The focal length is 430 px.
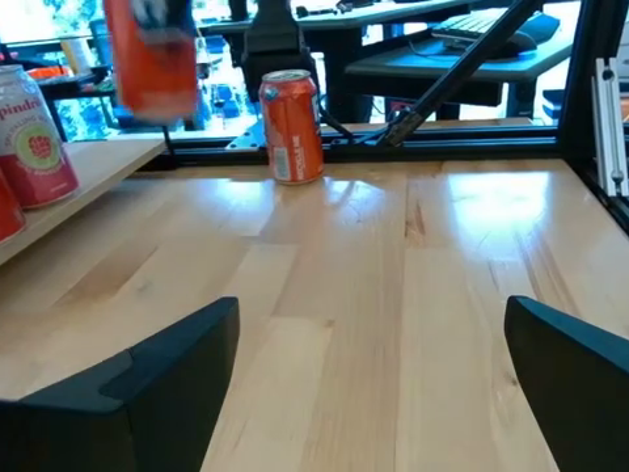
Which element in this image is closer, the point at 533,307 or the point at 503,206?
the point at 533,307

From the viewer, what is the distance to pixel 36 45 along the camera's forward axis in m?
2.646

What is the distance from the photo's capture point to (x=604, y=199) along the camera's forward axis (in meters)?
0.410

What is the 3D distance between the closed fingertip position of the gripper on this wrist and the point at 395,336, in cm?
18.3

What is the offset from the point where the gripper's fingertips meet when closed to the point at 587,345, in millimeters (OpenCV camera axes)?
(36, -1, -35)

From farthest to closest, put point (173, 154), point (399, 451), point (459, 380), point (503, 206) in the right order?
point (173, 154), point (503, 206), point (459, 380), point (399, 451)

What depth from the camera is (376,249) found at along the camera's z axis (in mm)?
374

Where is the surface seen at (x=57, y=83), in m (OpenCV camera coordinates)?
(-1.095, -0.650, 1.828)

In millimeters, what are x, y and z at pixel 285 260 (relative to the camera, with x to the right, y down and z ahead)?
(-26, 22, 377)

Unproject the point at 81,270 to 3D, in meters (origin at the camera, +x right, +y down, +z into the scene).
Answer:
(-0.215, 0.032, 0.396)

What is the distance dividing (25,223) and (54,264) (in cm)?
5.8

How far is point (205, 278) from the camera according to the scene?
0.364 meters

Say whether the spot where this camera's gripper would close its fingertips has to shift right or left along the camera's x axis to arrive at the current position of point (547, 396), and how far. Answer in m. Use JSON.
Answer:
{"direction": "right", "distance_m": 0.035}

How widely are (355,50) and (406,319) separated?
2.335ft

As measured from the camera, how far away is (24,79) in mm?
377

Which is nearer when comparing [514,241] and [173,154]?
[514,241]

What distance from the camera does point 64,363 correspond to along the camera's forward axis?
293 millimetres

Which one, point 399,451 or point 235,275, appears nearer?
point 399,451

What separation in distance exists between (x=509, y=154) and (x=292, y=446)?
445mm

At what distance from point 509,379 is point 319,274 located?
16.3cm

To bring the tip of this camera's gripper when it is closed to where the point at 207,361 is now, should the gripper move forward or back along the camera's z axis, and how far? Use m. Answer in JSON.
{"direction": "back", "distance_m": 0.023}

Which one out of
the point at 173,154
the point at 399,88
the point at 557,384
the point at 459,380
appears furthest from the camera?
the point at 399,88

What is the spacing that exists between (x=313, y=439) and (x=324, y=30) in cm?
80.7

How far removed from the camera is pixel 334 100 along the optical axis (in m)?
0.903

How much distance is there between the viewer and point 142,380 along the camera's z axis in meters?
0.064

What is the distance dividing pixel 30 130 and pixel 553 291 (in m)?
0.453

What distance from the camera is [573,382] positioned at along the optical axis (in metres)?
0.077
